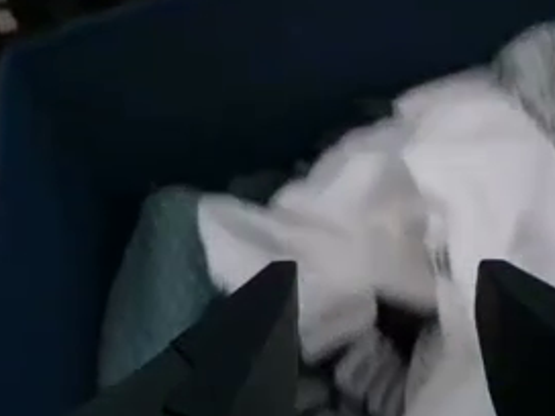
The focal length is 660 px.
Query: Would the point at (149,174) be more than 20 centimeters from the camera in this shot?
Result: Yes
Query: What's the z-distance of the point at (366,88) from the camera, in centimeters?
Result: 34.9
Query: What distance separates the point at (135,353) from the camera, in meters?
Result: 0.280
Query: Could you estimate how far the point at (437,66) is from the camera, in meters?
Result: 0.349
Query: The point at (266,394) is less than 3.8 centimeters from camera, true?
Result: No
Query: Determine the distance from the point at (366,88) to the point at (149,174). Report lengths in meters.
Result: 0.123
